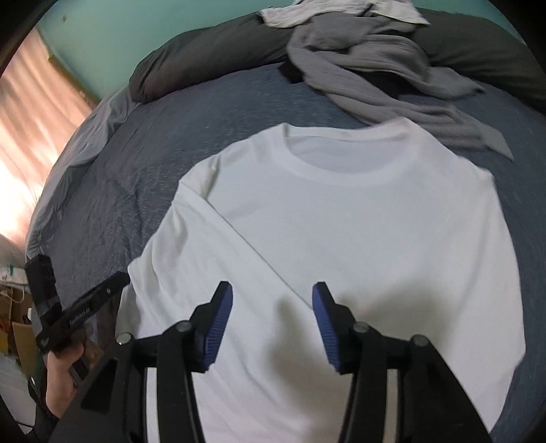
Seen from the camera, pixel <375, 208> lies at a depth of one hundred ninety-five millimetres.
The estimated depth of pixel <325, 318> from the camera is ninety millimetres.
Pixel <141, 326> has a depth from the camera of two hundred fourteen millimetres.
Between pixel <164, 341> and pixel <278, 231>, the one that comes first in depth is pixel <164, 341>.
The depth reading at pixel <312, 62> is three hundred fifteen millimetres.
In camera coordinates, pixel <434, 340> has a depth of one hundred twenty-three millimetres.
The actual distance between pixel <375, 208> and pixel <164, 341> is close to two hundred seven millimetres.
